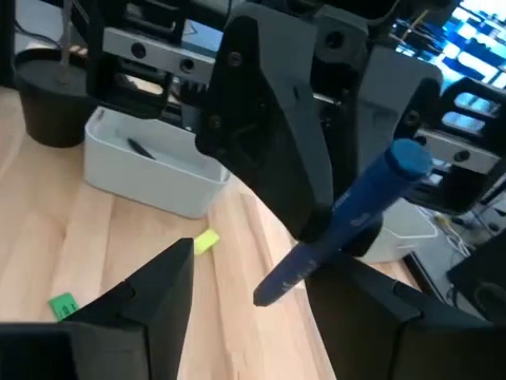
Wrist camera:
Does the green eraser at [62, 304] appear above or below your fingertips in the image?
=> Below
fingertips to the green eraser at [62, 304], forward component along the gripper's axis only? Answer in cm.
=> 17.7 cm
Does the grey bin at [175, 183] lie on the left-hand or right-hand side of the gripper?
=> Left
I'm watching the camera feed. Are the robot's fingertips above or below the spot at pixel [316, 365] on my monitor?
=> Above
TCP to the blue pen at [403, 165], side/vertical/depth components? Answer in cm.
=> 2.1 cm to the right, 4.0 cm up, 3.9 cm back
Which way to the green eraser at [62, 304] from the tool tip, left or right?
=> Left
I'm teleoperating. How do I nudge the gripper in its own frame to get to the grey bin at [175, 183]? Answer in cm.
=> 7.1 cm to the left, 8.5 cm down, 31.6 cm forward
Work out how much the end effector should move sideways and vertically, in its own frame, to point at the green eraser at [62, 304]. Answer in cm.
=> 16.8 cm to the left, 16.3 cm down
